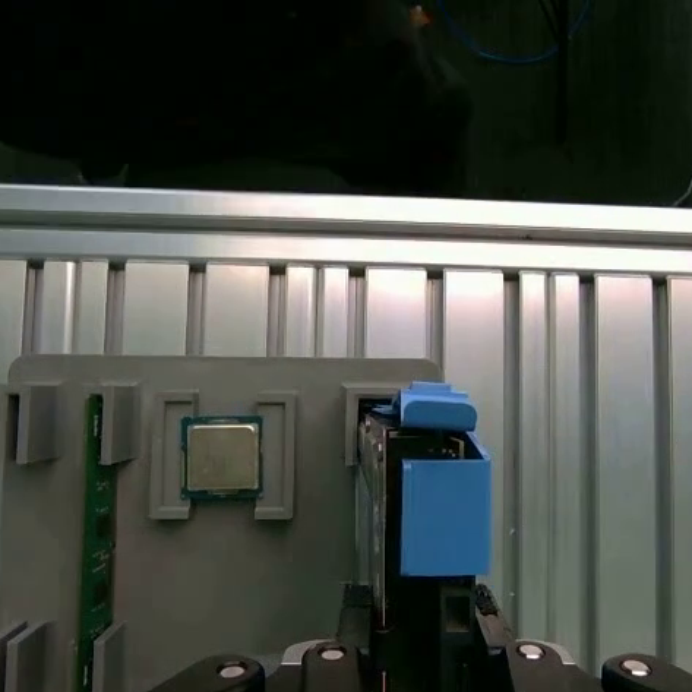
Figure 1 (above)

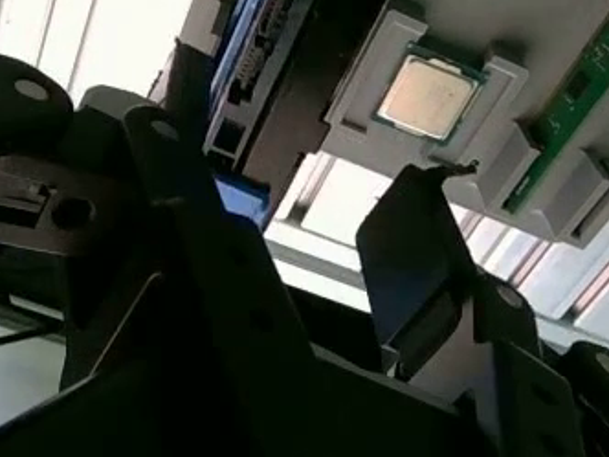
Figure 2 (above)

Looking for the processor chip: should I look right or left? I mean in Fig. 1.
left

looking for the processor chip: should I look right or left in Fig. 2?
right

